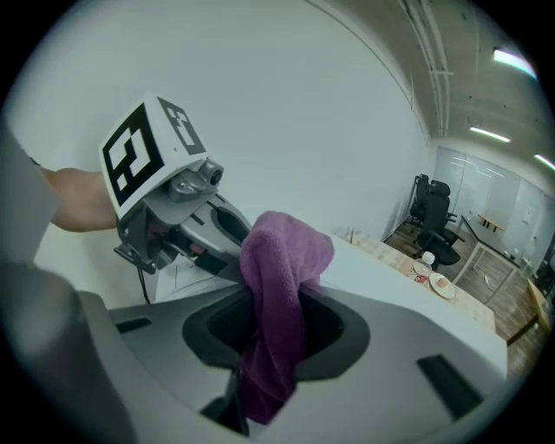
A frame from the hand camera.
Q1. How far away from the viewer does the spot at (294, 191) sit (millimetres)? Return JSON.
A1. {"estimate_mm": 543}

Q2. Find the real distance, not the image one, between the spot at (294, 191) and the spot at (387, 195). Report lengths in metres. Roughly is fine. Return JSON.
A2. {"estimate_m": 1.27}

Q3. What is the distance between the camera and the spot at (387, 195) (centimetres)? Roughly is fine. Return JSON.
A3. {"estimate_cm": 115}

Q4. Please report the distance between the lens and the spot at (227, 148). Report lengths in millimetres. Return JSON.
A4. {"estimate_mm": 358}

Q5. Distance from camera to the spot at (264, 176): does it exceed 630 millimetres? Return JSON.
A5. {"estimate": false}

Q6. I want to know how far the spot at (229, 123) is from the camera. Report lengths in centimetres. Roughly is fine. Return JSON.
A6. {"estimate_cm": 33}

